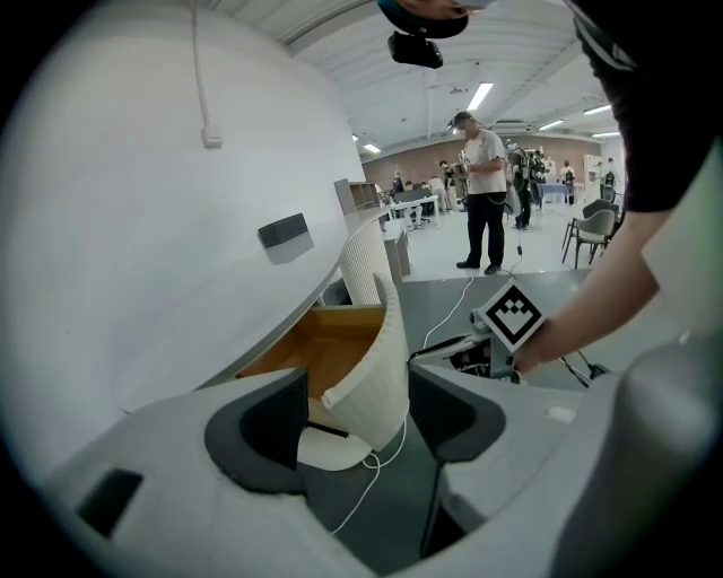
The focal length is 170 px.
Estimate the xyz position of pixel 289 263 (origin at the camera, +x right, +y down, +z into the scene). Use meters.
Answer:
(-0.146, -0.047, 0.330)

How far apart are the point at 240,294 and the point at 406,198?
4.240 metres

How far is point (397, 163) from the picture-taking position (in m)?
4.770

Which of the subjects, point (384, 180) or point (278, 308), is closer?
point (278, 308)

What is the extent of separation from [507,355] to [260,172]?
113.3 centimetres

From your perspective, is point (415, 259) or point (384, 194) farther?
point (384, 194)

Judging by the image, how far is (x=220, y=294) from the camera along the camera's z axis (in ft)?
0.976

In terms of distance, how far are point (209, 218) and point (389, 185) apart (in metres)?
5.752

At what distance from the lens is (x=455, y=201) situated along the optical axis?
4.783 m

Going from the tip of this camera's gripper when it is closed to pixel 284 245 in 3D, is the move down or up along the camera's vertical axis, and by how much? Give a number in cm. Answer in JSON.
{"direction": "up", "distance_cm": 21.0}

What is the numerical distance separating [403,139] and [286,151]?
5.371 meters

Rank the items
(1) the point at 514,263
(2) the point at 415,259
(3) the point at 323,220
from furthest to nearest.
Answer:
1. (2) the point at 415,259
2. (1) the point at 514,263
3. (3) the point at 323,220

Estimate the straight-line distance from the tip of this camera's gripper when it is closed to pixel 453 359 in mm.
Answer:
151

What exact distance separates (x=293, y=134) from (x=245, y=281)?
4.036 feet

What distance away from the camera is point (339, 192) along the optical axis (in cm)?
140.2

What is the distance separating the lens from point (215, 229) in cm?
54.3

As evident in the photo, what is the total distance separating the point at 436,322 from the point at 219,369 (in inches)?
45.95

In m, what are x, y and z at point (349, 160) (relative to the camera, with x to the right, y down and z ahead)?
(-0.136, -1.454, 1.701)

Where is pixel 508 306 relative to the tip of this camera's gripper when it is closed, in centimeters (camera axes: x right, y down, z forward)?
(16.6, -3.0, 5.4)

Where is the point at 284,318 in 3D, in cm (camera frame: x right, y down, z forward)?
(-7.4, 3.1, 15.4)

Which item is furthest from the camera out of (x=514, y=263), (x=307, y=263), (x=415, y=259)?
(x=415, y=259)

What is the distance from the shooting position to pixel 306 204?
105.6cm

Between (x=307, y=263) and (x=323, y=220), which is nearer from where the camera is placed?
(x=307, y=263)

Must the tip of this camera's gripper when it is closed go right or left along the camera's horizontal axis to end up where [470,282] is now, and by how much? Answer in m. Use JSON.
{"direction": "right", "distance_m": 0.933}

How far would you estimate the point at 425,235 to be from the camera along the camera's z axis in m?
3.628

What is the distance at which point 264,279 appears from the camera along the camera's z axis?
0.285m

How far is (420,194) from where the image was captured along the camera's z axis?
3.556 m
